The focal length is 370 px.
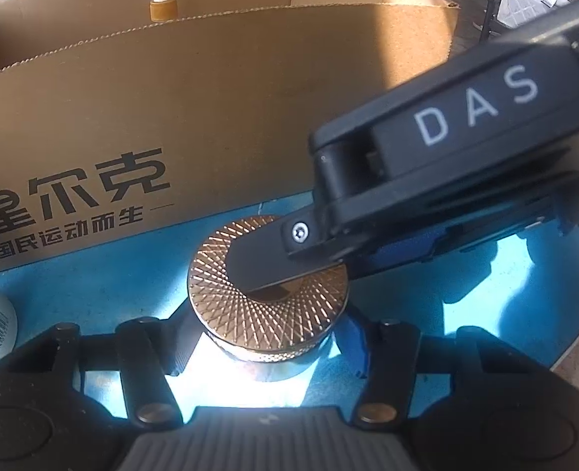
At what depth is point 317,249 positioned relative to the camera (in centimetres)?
9.6

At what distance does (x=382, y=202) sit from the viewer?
0.067 meters

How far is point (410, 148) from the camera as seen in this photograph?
0.063m

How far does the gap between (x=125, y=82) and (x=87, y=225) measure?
83 millimetres

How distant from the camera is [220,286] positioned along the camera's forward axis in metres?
0.125

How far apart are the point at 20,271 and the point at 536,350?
287mm

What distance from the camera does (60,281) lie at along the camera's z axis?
0.172m

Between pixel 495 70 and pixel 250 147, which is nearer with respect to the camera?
pixel 495 70

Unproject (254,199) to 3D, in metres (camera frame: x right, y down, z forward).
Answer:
(-0.019, -0.020, 0.207)

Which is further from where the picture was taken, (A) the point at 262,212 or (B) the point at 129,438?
(A) the point at 262,212

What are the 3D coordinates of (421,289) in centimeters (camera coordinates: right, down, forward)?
(6.8, 2.8, 18.3)

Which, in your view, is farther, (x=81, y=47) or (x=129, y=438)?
(x=81, y=47)

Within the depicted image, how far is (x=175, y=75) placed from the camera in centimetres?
13.0

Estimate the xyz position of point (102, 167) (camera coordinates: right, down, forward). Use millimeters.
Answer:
(-83, -30, 150)

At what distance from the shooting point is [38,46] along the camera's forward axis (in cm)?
25.4

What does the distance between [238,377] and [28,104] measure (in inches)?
5.57

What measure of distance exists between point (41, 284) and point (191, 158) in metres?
0.109

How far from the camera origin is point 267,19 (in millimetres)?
126

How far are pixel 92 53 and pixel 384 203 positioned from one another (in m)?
0.114

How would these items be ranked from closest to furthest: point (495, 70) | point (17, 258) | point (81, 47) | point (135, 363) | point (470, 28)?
point (495, 70) < point (135, 363) < point (81, 47) < point (17, 258) < point (470, 28)

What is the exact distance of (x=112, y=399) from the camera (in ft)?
0.449

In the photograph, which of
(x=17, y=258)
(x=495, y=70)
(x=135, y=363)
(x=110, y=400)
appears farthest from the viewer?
(x=17, y=258)

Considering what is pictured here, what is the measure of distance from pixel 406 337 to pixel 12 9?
0.374m
